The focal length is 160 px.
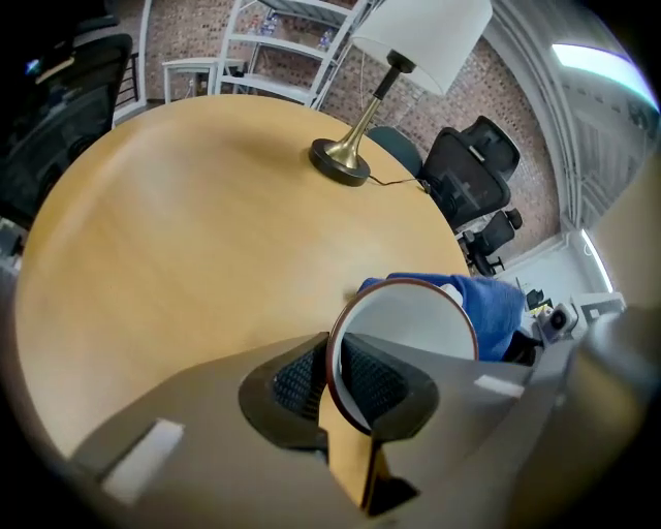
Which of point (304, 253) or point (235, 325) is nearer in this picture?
point (235, 325)

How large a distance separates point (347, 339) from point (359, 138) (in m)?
0.304

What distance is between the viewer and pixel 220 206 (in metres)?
0.148

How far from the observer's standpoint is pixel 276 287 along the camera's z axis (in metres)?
0.140

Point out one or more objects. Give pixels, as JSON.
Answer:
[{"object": "mug", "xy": [413, 321]}]

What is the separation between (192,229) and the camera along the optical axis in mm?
124

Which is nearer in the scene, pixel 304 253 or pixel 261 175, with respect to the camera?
pixel 304 253

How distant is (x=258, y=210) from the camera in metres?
0.167

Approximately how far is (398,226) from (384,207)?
0.048 meters

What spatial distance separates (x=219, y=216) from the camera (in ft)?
0.468

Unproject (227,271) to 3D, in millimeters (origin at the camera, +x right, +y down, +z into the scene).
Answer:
(-95, 10, 126)

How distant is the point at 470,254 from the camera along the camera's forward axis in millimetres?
1778

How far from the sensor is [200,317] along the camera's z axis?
3.94 inches

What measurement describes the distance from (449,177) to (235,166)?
3.267 ft

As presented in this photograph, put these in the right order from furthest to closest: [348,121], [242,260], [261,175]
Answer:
[348,121] > [261,175] > [242,260]

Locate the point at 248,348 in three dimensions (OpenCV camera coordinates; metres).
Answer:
(-0.068, 0.072, 0.107)

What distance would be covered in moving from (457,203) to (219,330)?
42.17 inches

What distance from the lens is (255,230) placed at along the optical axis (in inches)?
6.09
